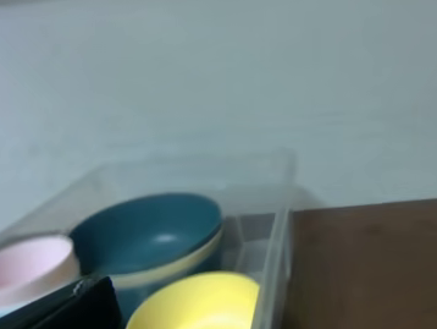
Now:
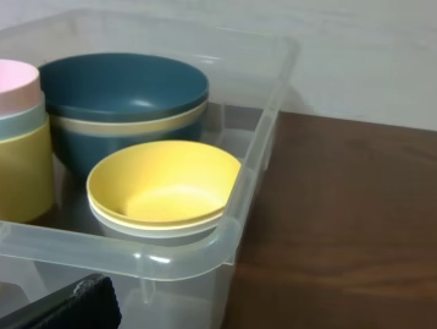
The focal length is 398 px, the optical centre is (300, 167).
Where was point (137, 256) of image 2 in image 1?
out of view
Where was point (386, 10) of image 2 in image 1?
[369, 102]
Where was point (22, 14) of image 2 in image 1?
[52, 176]
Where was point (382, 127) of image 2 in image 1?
[394, 205]
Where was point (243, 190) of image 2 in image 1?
out of view
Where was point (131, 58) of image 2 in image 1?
[150, 199]
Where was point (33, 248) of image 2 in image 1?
out of view
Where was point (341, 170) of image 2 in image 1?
[361, 261]
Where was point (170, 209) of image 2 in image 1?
out of view
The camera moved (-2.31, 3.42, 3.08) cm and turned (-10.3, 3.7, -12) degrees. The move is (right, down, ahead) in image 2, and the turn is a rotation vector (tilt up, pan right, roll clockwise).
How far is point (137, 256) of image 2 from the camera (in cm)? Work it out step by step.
In image 1: out of view, so can't triangulate
Depth by eye ≈ 16.0 cm
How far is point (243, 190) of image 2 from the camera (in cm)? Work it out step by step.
In image 1: out of view, so can't triangulate
Depth by eye ≈ 20.5 cm
